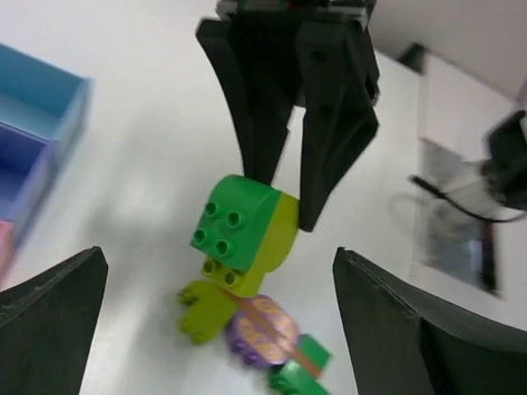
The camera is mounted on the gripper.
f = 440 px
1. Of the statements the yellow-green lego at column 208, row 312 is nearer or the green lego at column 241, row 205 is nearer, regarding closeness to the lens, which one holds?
the green lego is nearer
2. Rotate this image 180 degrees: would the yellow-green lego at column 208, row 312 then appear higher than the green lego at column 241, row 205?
yes
